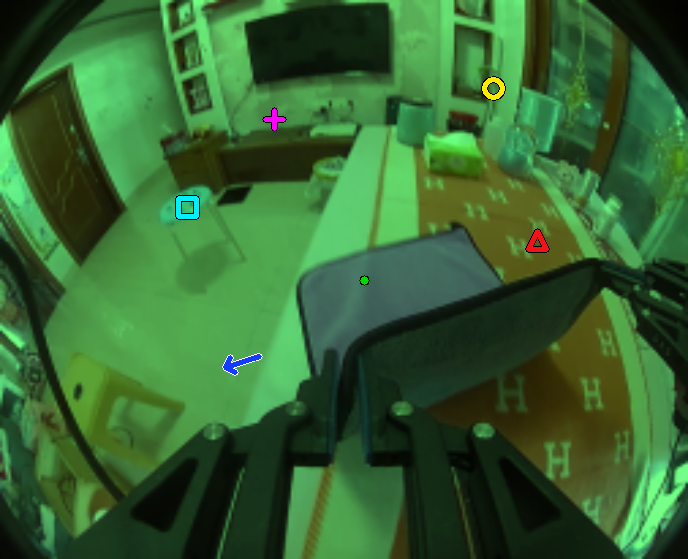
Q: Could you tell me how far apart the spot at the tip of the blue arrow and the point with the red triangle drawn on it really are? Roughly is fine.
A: It's about 123 cm.
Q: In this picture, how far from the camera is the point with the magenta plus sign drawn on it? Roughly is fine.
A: It's 193 cm away.
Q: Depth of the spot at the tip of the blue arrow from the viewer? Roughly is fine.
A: Roughly 109 cm.
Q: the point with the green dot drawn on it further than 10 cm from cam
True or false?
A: true
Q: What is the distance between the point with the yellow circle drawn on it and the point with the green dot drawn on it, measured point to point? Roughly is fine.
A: About 202 cm apart.
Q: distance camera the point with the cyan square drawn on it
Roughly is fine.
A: 108 cm from the camera.
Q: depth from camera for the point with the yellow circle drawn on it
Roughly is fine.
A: Its depth is about 125 cm.
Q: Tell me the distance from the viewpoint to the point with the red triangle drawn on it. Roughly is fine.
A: The point with the red triangle drawn on it sits about 40 cm away.
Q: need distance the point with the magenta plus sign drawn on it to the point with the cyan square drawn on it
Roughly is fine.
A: I'd say 140 cm.
